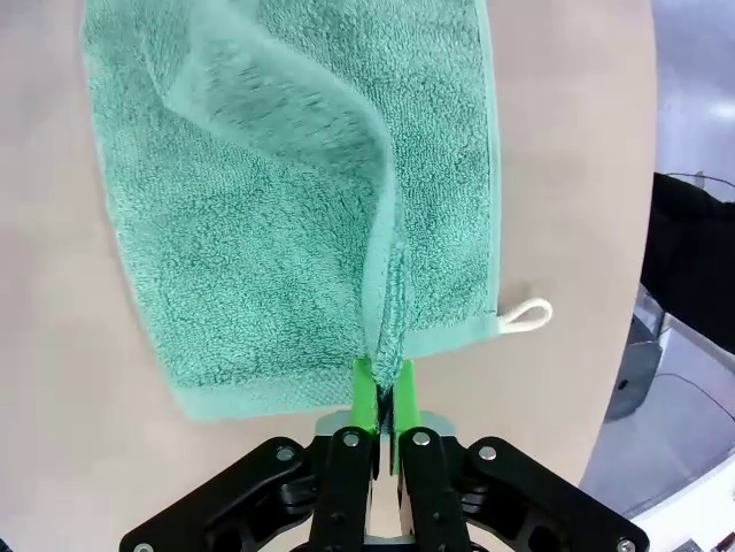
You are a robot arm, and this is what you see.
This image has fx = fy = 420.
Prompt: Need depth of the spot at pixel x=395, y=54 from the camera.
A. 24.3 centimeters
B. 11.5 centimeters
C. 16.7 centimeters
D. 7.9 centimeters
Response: C

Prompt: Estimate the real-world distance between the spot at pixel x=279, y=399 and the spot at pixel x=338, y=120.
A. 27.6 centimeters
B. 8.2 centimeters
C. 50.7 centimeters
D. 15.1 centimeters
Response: D

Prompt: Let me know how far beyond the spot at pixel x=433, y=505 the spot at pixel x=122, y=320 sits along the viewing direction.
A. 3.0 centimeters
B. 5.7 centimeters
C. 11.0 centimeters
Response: C

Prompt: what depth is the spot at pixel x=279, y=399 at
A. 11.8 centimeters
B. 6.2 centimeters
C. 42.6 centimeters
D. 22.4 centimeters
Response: D

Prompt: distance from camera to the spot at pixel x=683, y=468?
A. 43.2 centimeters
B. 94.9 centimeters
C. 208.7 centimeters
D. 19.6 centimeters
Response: C

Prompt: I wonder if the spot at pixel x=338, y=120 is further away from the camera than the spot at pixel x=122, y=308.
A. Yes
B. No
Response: B

